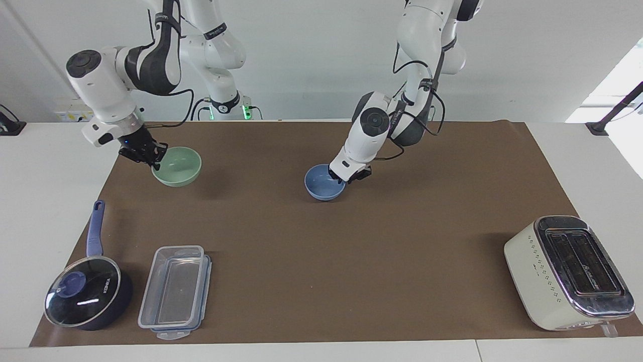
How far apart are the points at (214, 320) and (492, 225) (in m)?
0.876
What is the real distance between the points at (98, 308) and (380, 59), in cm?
165.0
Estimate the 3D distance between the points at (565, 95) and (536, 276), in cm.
178.9
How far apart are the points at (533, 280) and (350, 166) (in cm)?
54.9
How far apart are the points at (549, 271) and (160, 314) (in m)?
0.983
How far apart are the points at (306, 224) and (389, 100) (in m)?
0.452
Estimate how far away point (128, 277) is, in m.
0.865
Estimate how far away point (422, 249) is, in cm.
94.1
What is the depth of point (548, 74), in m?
1.852
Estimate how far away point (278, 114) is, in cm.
203.4
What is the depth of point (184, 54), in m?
1.090
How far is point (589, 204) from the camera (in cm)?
105.2
